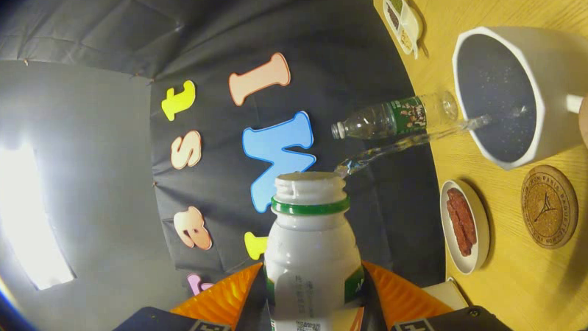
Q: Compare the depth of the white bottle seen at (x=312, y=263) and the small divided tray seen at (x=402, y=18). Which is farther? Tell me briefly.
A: Probably the small divided tray.
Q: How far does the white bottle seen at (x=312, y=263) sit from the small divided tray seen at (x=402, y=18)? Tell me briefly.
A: Estimated: 58.6 cm.
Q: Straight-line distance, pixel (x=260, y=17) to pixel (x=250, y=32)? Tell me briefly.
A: 8.3 cm
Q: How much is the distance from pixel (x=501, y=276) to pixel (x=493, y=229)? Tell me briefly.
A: Best guess: 9.1 cm.
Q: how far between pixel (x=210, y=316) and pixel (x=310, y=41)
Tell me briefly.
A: Around 92.0 cm.
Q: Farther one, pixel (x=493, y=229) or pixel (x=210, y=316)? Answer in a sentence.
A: I'd go with pixel (x=493, y=229).
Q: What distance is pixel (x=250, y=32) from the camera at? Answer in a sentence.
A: I'd say 80.4 cm.
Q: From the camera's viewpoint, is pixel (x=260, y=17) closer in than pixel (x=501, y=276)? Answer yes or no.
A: no
